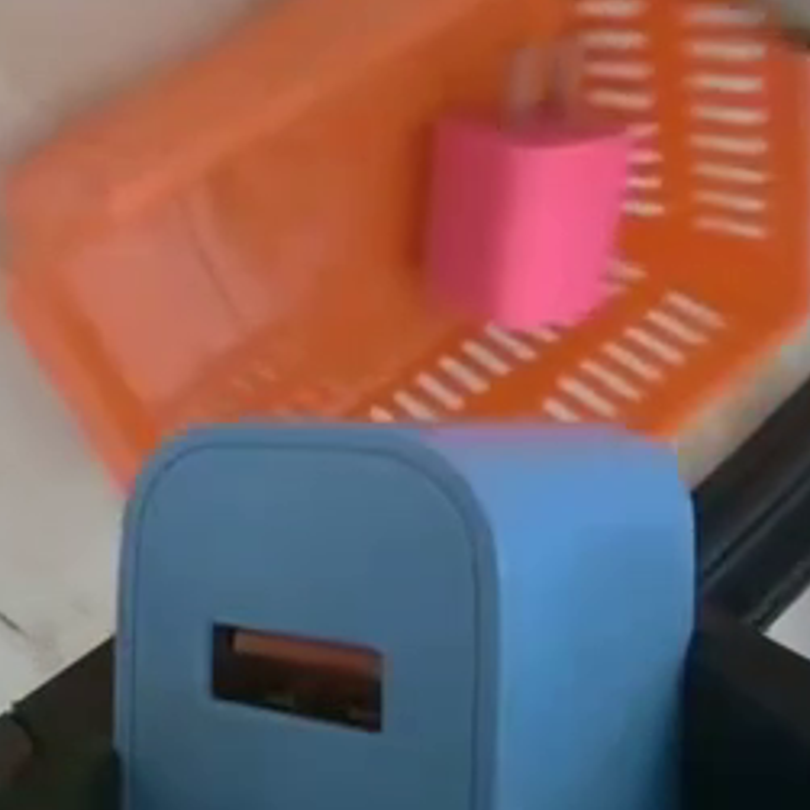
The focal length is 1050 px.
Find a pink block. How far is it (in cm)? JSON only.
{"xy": [527, 211], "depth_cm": 20.7}
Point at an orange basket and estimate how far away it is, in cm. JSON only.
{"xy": [250, 240], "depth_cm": 20.7}
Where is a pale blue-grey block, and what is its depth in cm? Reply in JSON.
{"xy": [395, 701], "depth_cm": 6.6}
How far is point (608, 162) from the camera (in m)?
0.208
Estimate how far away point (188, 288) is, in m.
0.205
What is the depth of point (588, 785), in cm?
7.3
